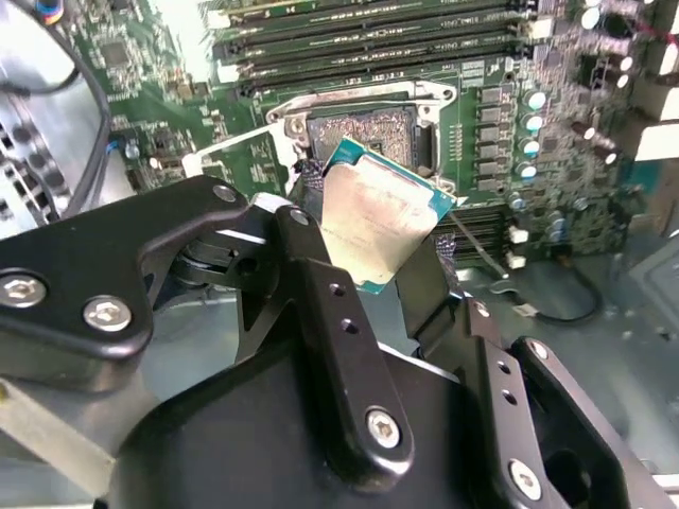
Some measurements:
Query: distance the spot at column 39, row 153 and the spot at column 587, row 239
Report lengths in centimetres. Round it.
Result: 35 cm
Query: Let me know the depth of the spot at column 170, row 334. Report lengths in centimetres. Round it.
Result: Close to 28 cm.
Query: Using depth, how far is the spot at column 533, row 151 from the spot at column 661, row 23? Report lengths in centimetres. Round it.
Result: 8 cm or so.
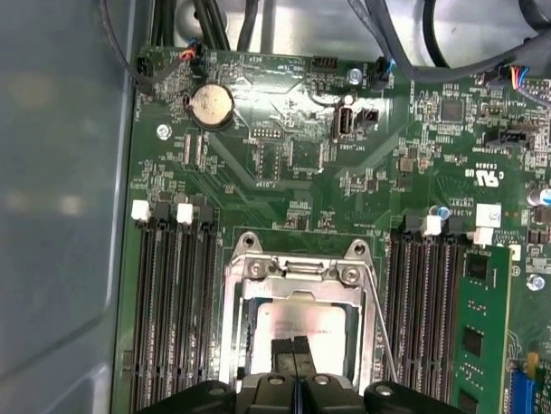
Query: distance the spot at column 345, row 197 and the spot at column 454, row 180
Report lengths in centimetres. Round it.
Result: 6 cm
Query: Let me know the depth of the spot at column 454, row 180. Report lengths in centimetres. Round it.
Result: Close to 18 cm.
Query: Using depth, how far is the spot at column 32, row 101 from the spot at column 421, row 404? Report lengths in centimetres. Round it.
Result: 14 cm or so.
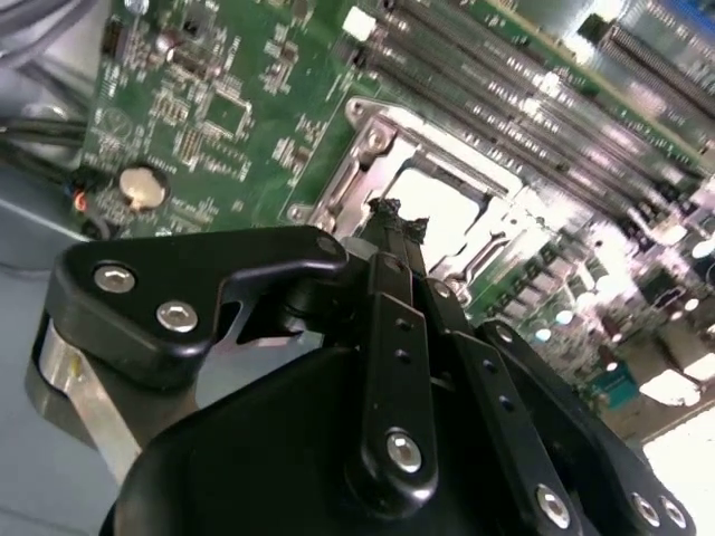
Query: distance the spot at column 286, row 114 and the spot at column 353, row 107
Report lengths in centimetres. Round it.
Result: 3 cm
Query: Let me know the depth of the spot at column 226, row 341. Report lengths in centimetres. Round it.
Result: Close to 9 cm.
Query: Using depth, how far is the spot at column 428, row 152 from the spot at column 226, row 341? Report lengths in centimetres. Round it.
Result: 12 cm or so.
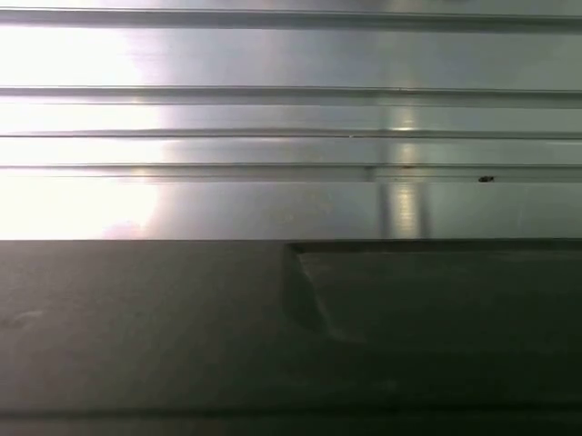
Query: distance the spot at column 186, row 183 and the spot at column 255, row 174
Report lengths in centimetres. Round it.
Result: 4 cm
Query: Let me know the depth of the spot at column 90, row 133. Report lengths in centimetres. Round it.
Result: Close to 19 cm.
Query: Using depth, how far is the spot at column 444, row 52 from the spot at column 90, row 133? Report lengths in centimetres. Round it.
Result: 19 cm or so.
